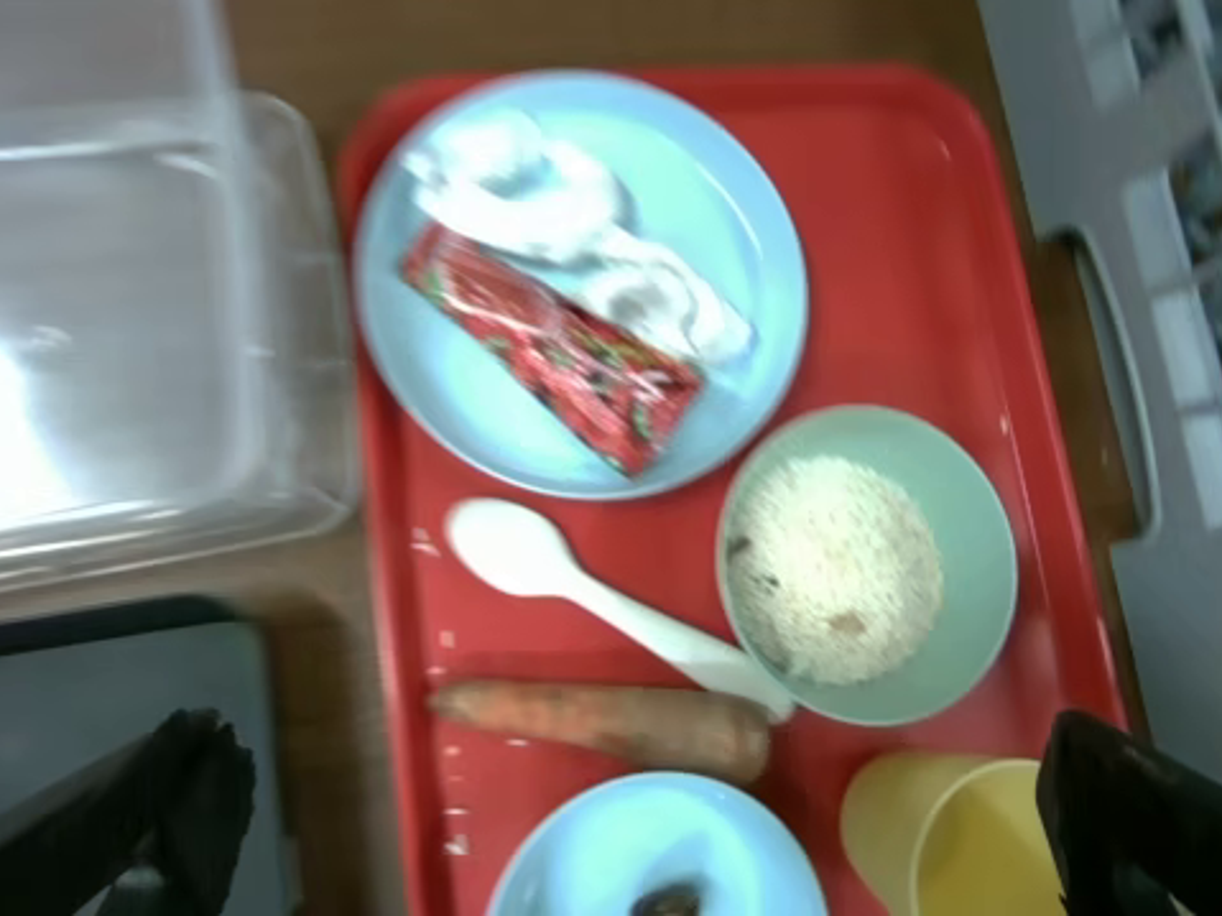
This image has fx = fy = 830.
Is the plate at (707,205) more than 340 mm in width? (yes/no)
No.
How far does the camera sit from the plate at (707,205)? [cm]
Roughly 36.6 cm.
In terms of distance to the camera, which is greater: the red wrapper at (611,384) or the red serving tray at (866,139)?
The red serving tray is the more distant one.
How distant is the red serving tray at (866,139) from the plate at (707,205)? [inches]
roughly 3.6 in
